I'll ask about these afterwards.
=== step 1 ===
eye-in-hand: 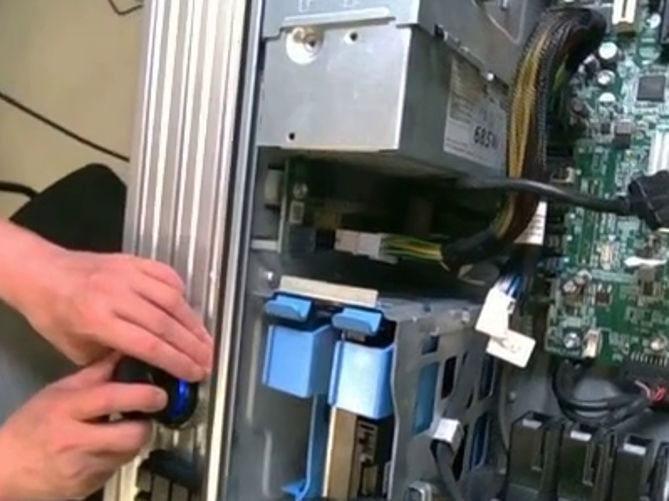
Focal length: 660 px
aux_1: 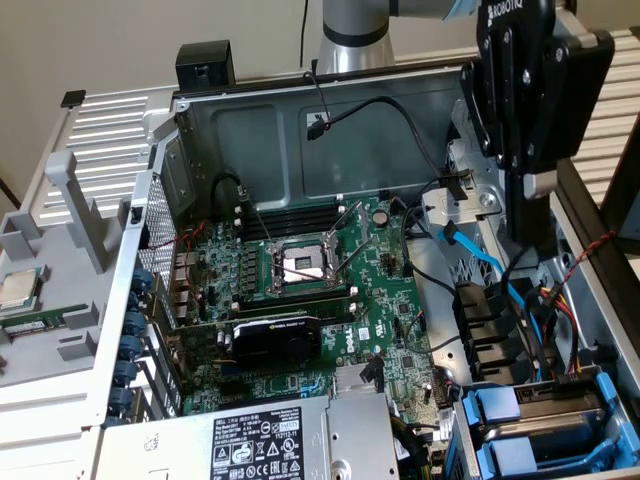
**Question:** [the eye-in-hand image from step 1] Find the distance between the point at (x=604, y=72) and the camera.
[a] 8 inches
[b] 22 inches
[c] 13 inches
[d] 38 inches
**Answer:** [c] 13 inches

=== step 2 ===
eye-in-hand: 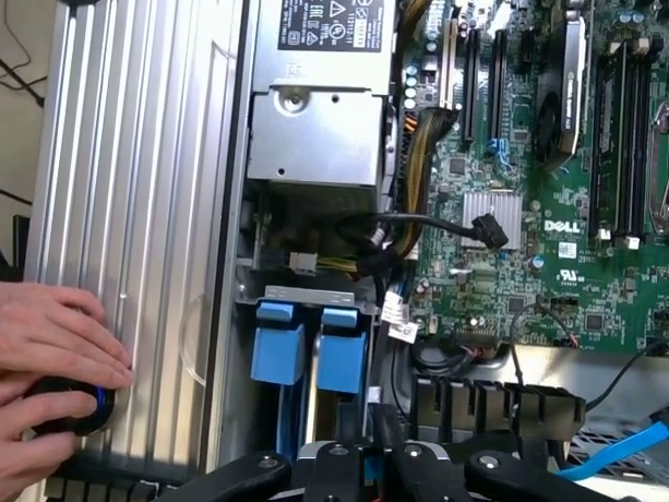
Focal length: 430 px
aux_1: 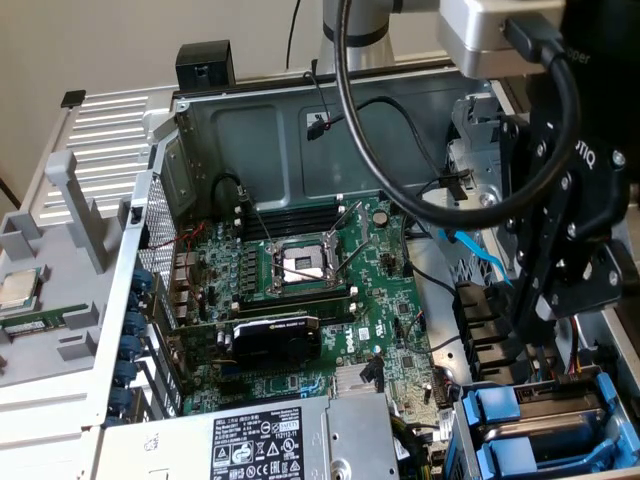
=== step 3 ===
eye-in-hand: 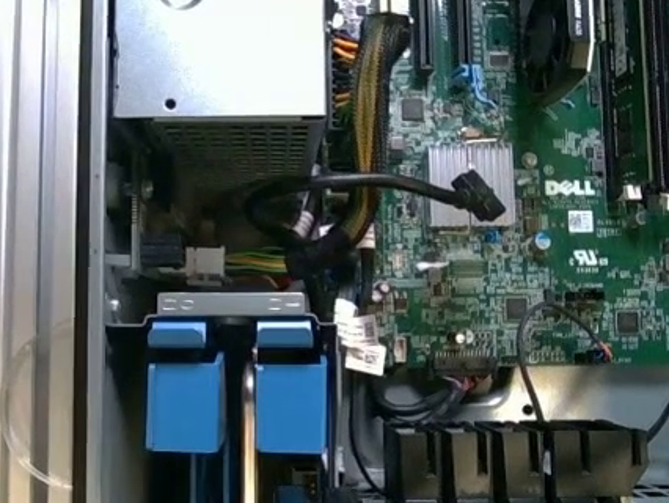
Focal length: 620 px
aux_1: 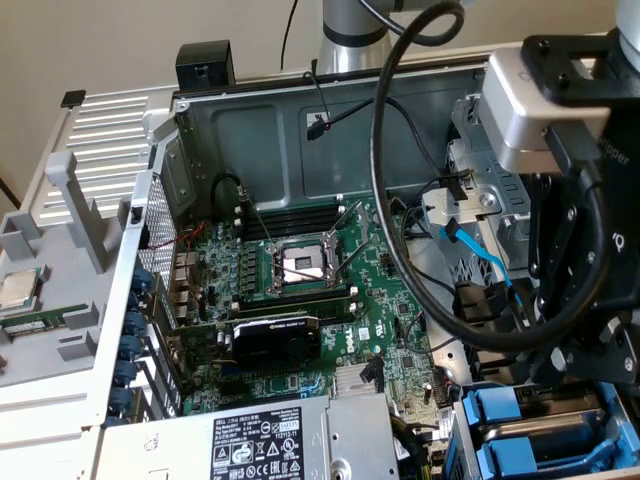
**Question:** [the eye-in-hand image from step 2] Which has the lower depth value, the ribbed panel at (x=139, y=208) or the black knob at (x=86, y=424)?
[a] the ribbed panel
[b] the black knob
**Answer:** [b] the black knob

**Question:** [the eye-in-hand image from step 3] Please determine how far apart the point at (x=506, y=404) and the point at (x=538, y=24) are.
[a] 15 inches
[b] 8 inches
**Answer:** [b] 8 inches

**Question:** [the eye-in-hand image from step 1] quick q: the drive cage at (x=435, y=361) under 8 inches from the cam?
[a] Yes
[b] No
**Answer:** [b] No

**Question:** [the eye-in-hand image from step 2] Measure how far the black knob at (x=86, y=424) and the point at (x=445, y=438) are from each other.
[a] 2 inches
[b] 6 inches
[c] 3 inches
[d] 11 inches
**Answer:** [d] 11 inches

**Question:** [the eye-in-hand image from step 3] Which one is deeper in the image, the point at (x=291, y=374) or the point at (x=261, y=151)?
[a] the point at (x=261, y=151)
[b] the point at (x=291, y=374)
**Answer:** [a] the point at (x=261, y=151)

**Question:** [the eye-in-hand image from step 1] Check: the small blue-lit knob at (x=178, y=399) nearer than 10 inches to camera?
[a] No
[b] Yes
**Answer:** [a] No

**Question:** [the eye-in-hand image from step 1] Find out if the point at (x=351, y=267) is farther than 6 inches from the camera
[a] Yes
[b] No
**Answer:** [a] Yes

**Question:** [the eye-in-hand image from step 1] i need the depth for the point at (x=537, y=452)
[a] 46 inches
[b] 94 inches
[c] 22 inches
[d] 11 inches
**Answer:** [d] 11 inches

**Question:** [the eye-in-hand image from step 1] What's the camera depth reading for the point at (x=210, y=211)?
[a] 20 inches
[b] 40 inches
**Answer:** [a] 20 inches

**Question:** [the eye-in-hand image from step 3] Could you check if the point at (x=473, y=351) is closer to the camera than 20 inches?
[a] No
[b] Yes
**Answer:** [b] Yes

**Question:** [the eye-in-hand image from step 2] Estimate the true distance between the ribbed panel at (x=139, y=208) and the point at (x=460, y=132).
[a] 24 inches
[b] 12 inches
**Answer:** [b] 12 inches

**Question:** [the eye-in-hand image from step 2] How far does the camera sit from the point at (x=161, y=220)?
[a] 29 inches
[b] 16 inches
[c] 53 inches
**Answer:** [b] 16 inches

